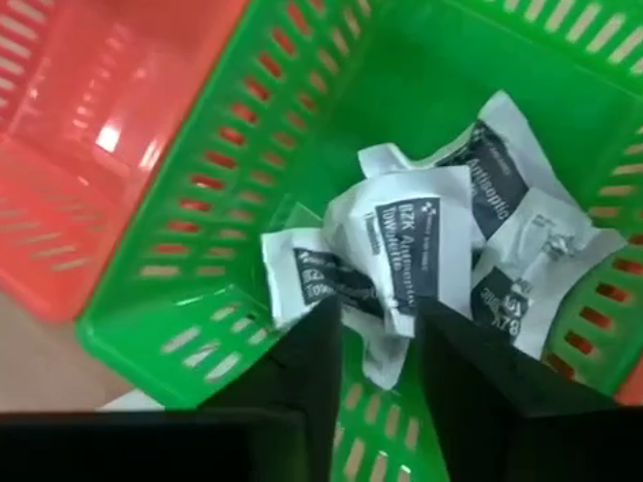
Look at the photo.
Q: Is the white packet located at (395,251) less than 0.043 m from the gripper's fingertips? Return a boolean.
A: true
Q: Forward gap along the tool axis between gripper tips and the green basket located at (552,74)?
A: around 53 mm
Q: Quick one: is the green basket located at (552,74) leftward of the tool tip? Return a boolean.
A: false
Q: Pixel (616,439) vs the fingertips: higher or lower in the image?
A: lower
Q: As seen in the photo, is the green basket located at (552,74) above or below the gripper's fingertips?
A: above
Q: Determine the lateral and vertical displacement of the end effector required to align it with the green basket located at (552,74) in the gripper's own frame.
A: 56 mm to the right; 55 mm up
